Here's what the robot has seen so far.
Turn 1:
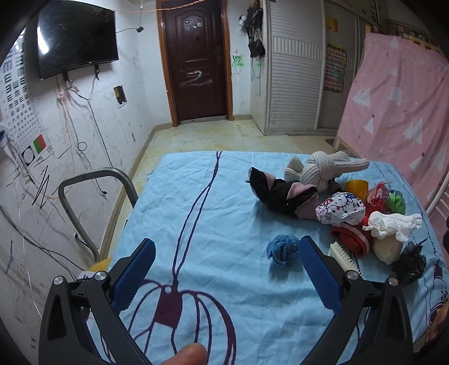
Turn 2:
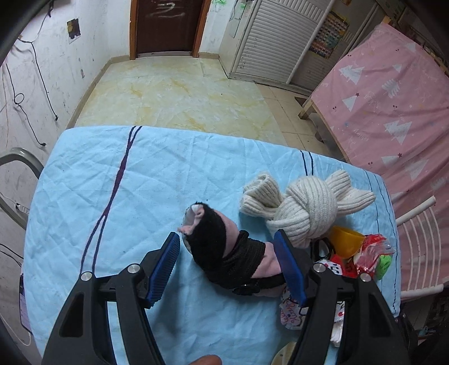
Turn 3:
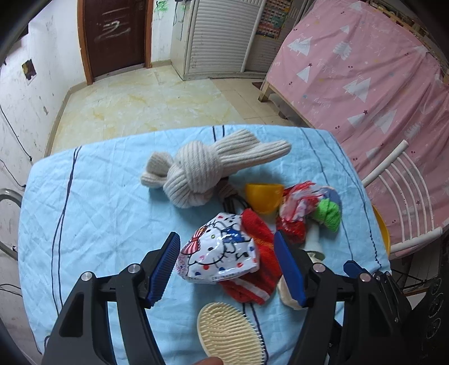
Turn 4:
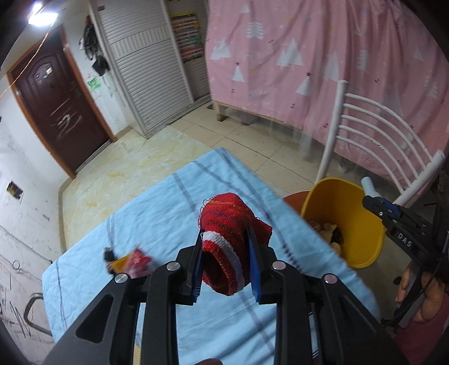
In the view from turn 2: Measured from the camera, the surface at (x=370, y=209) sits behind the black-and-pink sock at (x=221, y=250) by 3.9 in.
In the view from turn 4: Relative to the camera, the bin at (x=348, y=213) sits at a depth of 16.4 in.
